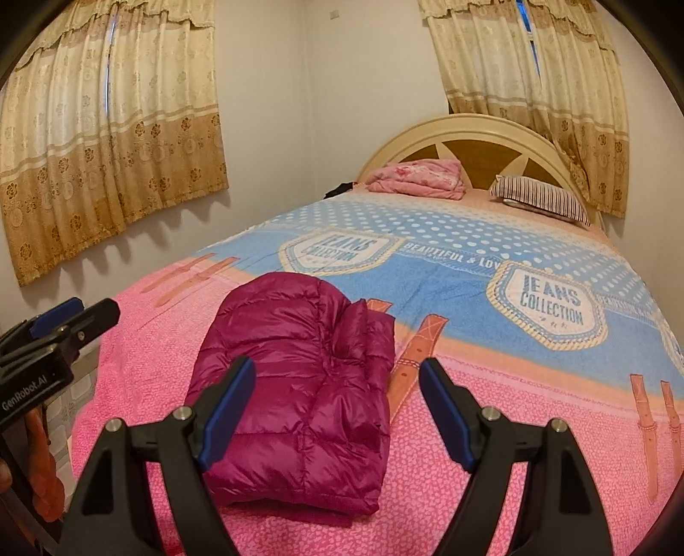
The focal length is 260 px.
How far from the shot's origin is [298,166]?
2063 mm

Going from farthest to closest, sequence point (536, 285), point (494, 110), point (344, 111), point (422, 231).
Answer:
point (344, 111)
point (494, 110)
point (422, 231)
point (536, 285)

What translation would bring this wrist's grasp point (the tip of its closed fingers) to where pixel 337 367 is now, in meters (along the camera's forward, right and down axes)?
(0.163, 0.002, 0.049)

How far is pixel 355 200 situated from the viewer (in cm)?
122.4

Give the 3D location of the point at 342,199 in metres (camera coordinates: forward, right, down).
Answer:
(1.292, 0.037, -0.470)

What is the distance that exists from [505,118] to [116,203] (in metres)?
2.291

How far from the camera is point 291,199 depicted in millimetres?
2126

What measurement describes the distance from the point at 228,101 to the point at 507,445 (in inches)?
78.25

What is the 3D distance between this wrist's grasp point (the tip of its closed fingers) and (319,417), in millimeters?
117

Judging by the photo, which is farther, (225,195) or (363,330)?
(225,195)

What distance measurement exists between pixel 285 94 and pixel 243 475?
231.5 centimetres

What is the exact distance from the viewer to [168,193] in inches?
47.64

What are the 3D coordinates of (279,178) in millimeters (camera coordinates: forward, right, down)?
(1954, -441, -899)

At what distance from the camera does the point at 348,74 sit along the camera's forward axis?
1.585m

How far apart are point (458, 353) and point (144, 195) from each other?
5.037ft

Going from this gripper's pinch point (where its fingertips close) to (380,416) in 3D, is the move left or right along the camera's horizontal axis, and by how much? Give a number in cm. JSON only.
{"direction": "right", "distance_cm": 4.5}

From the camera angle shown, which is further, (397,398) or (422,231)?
(422,231)

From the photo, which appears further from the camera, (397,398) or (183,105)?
(183,105)

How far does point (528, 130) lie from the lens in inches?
41.69

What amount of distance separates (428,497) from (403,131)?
1.954m

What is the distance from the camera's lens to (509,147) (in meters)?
1.197

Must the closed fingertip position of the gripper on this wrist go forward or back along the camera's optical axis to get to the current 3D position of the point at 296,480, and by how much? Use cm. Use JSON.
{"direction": "forward", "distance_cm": 4.2}

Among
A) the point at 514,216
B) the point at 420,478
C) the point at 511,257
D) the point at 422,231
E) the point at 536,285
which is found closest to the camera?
the point at 420,478

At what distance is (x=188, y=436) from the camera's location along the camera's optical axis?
0.065 m

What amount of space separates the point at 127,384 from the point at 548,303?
2.698 feet

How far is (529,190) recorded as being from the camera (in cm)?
105.7

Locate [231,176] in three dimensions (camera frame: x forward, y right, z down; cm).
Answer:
(159.8, -70.6, -78.9)
